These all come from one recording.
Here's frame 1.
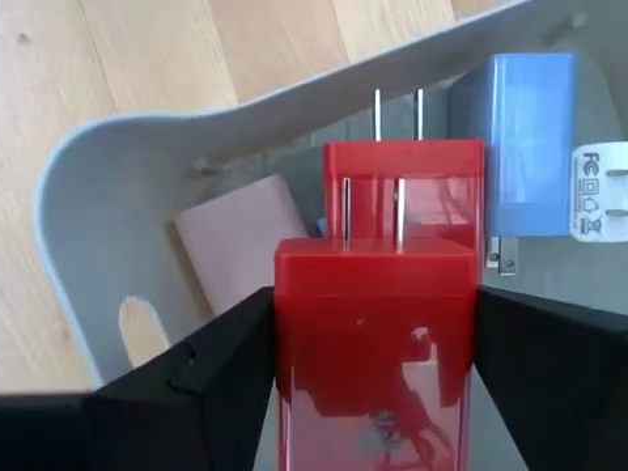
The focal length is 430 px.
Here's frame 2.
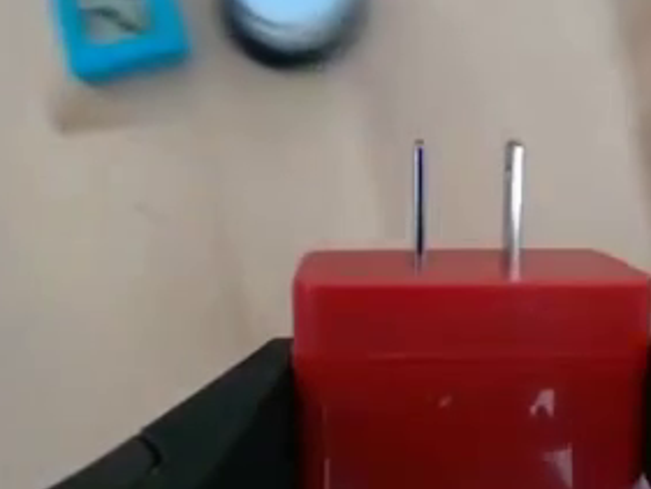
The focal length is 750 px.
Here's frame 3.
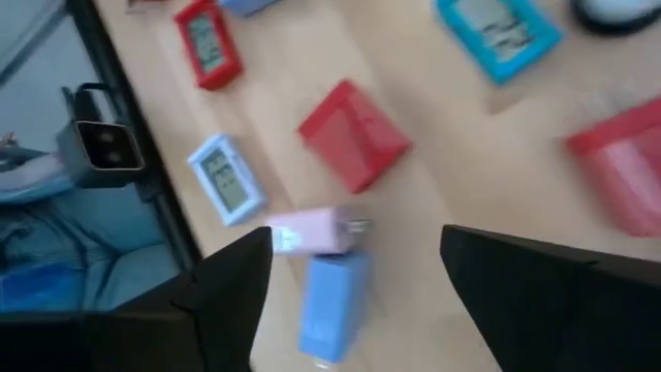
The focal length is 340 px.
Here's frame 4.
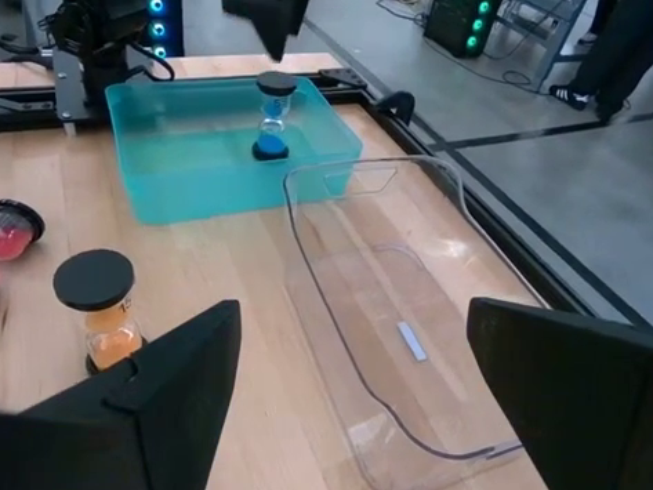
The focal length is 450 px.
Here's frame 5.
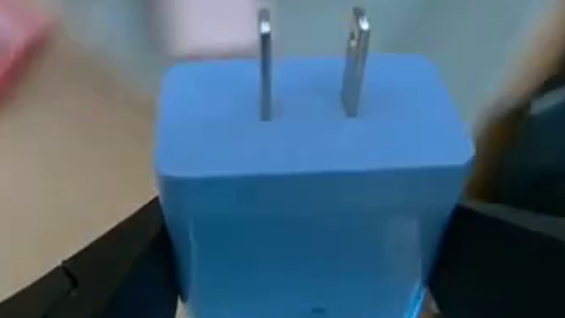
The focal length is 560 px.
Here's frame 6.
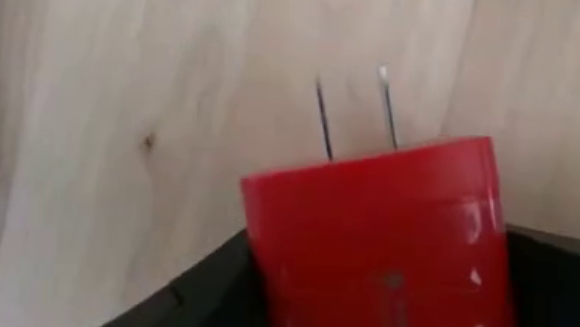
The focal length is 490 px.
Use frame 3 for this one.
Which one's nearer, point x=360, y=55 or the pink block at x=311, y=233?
The pink block at x=311, y=233
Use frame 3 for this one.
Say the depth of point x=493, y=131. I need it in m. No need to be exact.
0.20m
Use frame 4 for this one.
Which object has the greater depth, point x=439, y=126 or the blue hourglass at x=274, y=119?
Point x=439, y=126
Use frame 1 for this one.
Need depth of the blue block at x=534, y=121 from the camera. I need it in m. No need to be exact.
0.12m
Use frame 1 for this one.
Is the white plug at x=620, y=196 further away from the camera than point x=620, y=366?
Yes
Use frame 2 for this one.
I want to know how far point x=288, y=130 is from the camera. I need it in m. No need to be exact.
0.25m
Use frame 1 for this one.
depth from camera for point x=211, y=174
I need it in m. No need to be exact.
0.17m
